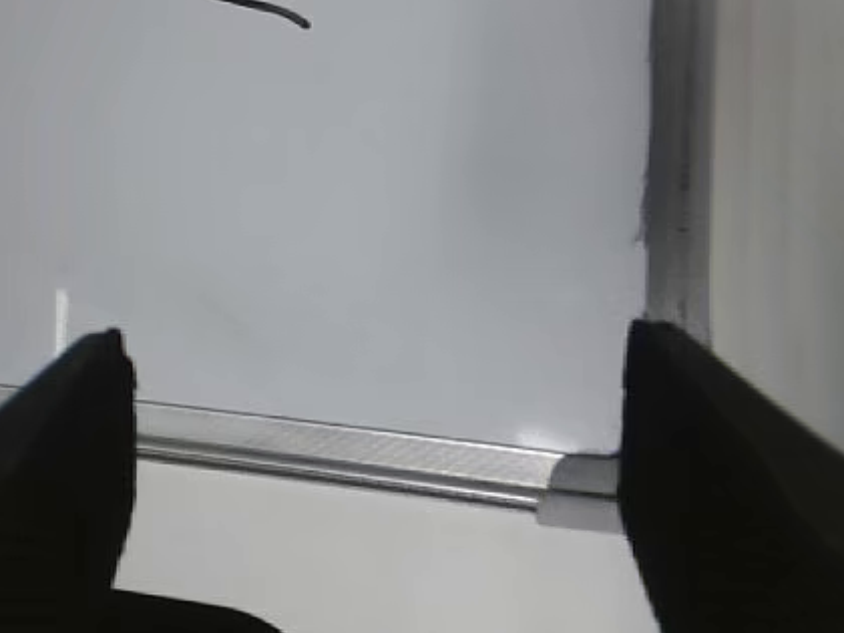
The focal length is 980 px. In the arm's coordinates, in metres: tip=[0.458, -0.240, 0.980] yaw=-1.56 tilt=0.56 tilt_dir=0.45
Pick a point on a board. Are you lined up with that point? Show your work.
Board: at (308, 137)
Going straight down, the gripper lands at: (519, 308)
Offset right in the image ≈ -0.069 m
Offset up in the image ≈ 0.057 m
Image right, in the arm's axes = (cos(yaw), sin(yaw)) = (cos(-1.56), sin(-1.56)) = (0.011, -1.000)
Image up, in the arm's axes = (-sin(yaw), cos(yaw)) = (1.000, 0.011)
Move = offset right · image right + offset up · image up = -0.069 · (0.011, -1.000) + 0.057 · (1.000, 0.011) = (0.056, 0.070) m
New position = tip + move = (0.458, -0.240) + (0.056, 0.070) = (0.514, -0.170) m
Length of the move = √(0.056² + 0.070²) = 0.090 m
Lined up (within 0.02 m)? 0.090 ≥ 0.02, so no
